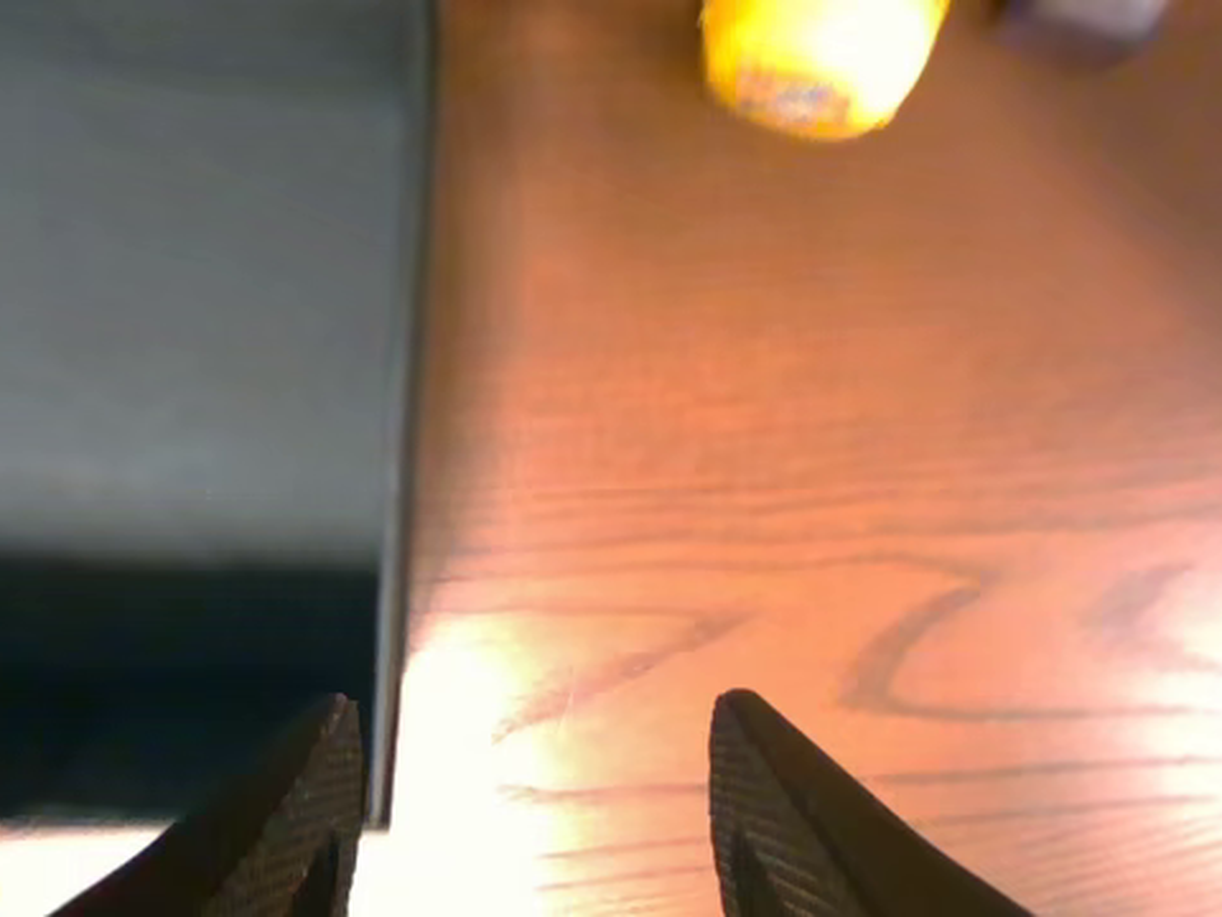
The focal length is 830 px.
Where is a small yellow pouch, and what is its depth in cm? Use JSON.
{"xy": [823, 52], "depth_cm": 20.0}
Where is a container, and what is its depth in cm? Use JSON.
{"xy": [49, 281], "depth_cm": 23.6}
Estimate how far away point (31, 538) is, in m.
0.248
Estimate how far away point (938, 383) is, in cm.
27.0
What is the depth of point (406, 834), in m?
0.275
